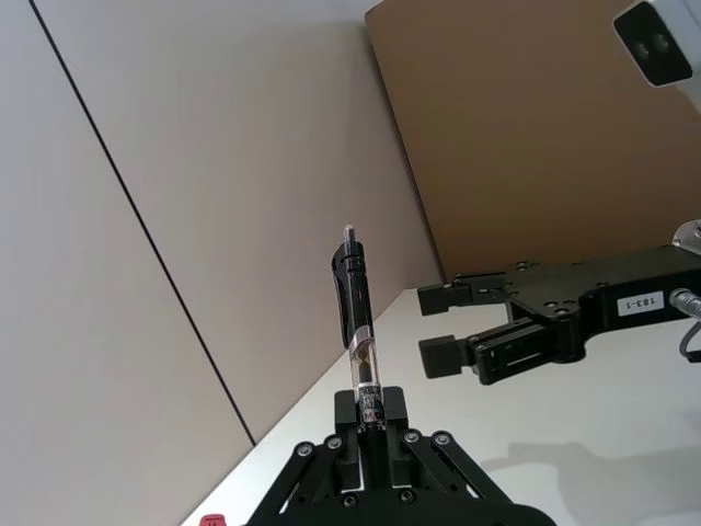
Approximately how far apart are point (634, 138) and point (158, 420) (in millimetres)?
757

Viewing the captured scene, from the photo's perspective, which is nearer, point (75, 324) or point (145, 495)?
point (75, 324)

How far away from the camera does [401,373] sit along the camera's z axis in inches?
22.41

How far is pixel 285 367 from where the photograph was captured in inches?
23.26

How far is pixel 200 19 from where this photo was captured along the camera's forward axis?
1.806 feet

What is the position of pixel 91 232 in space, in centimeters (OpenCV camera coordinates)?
(-25.4, -2.3, 41.5)

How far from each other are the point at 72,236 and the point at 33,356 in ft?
0.365

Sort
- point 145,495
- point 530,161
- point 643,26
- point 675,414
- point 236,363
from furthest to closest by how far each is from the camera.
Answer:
point 530,161
point 236,363
point 145,495
point 675,414
point 643,26

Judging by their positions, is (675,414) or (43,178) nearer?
(675,414)

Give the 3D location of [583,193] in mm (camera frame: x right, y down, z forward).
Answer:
(391, -107, 730)

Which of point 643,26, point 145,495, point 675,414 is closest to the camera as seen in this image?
point 643,26

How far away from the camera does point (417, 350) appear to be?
61.6cm

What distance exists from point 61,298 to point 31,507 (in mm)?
171

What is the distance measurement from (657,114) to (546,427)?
0.515m

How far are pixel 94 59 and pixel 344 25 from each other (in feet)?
1.681

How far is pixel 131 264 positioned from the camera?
44.2cm

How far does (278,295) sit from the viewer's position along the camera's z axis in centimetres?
59.9

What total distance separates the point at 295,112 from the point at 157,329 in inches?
15.39

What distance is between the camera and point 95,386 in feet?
1.311

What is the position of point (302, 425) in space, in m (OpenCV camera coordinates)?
(-0.062, 0.210, 0.533)

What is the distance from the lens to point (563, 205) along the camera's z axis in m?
0.755

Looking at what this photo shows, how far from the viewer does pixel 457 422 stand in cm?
44.2

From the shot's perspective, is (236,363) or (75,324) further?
(236,363)
